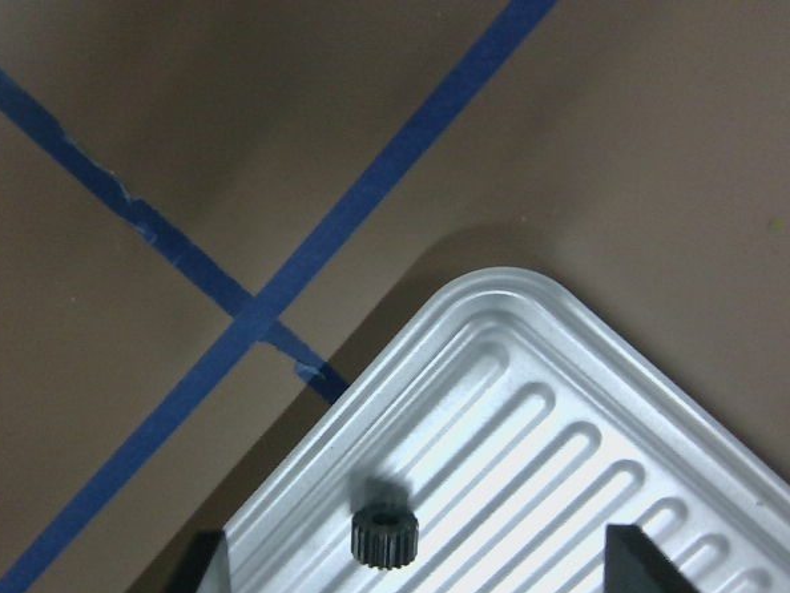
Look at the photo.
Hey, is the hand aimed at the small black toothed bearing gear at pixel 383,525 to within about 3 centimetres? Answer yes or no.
yes

